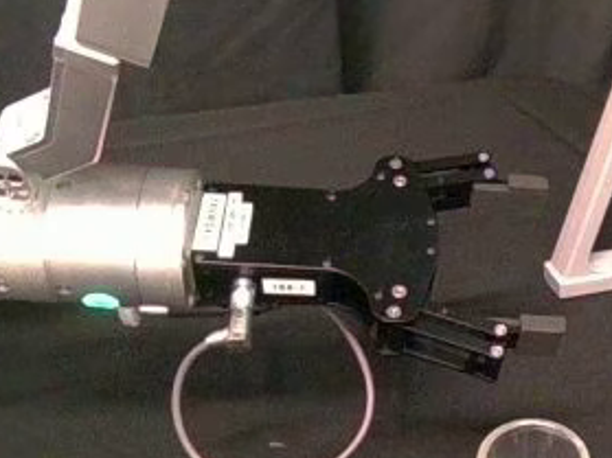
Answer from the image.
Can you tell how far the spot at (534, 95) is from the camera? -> The spot at (534, 95) sits 77.2 cm from the camera.
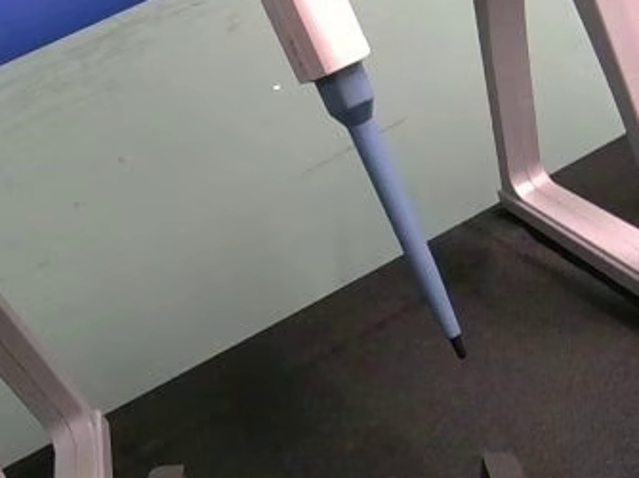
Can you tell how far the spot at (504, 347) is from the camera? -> The spot at (504, 347) sits 33.8 cm from the camera.
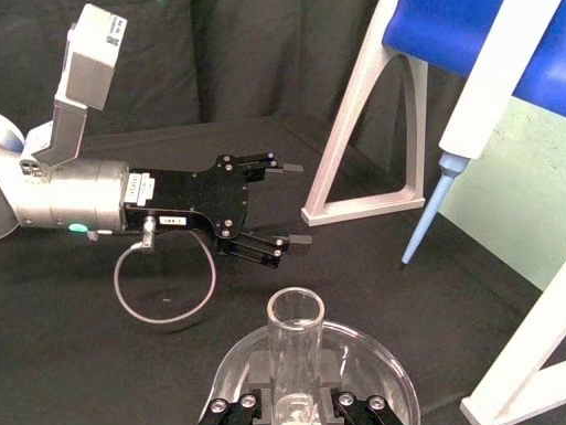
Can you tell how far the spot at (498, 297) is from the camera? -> The spot at (498, 297) sits 44.4 cm from the camera.
